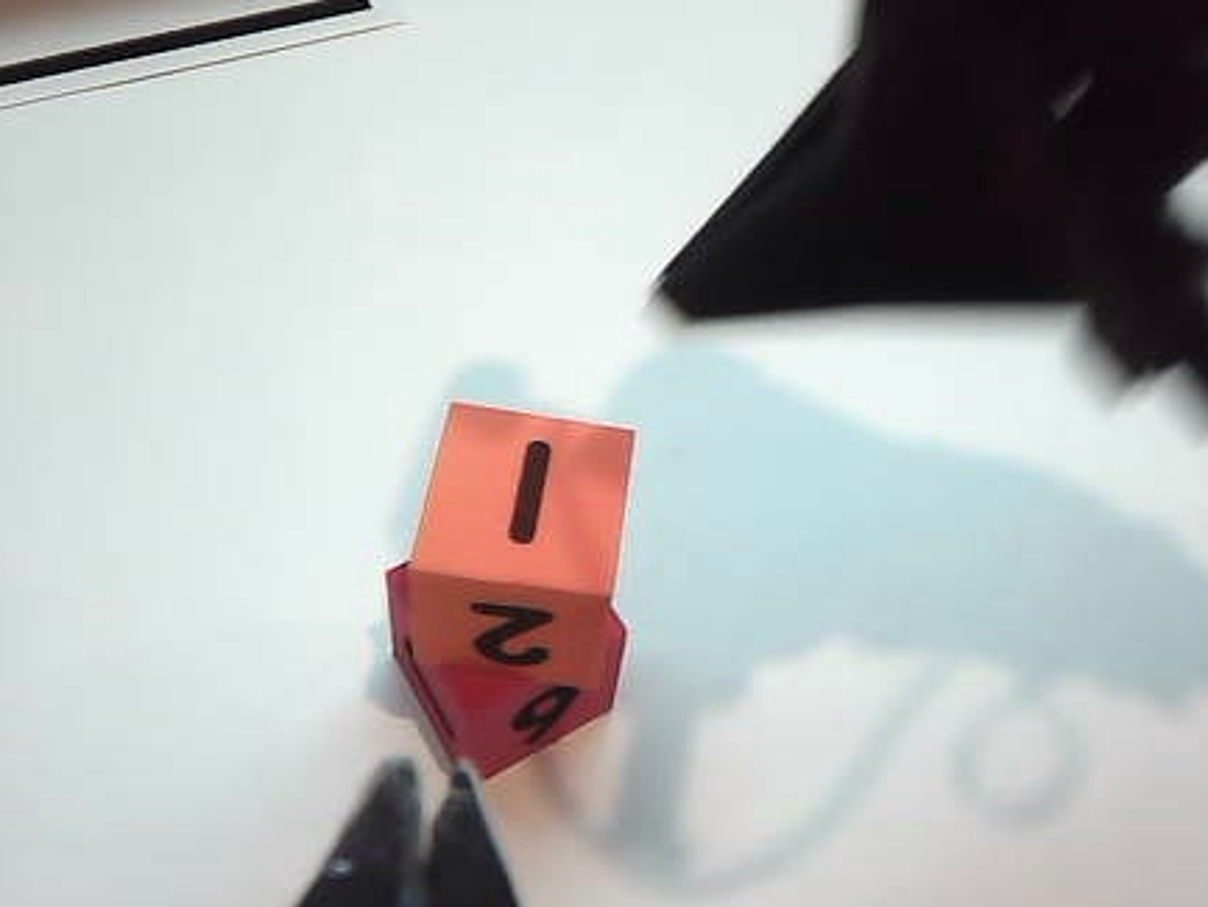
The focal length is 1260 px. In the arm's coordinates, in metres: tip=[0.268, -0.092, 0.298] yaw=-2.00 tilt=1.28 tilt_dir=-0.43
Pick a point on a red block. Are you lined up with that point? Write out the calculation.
Red block: at (509, 699)
Spot straight below the gripper: below the picture
Gap right in the picture ~ -0.003 m
Gap up in the picture ~ 0.125 m
Picture right, in the arm's axes = (cos(yaw), sin(yaw)) = (cos(-2.00), sin(-2.00)) = (-0.416, -0.909)
Picture up, in the arm's axes = (-sin(yaw), cos(yaw)) = (0.909, -0.416)
Move = gap right * picture right + gap up * picture up = -0.003 * (-0.416, -0.909) + 0.125 * (0.909, -0.416) = (0.115, -0.049) m
New position = tip + move = (0.268, -0.092) + (0.115, -0.049) = (0.383, -0.141) m
Length of the move = sqrt(0.115**2 + (-0.049)**2) = 0.125 m
Lined up (within 0.02 m)? 0.125 >= 0.02, so no
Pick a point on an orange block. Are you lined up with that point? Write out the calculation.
Orange block: at (525, 498)
Spot straight below the gripper: below the picture
Gap right in the picture ~ 0.001 m
Gap up in the picture ~ 0.151 m
Picture right, in the arm's axes = (cos(yaw), sin(yaw)) = (cos(-2.00), sin(-2.00)) = (-0.416, -0.909)
Picture up, in the arm's axes = (-sin(yaw), cos(yaw)) = (0.909, -0.416)
Move = gap right * picture right + gap up * picture up = 0.001 * (-0.416, -0.909) + 0.151 * (0.909, -0.416) = (0.137, -0.064) m
New position = tip + move = (0.268, -0.092) + (0.137, -0.064) = (0.405, -0.156) m
Length of the move = sqrt(0.137**2 + (-0.064)**2) = 0.151 m
Lined up (within 0.02 m)? 0.151 >= 0.02, so no
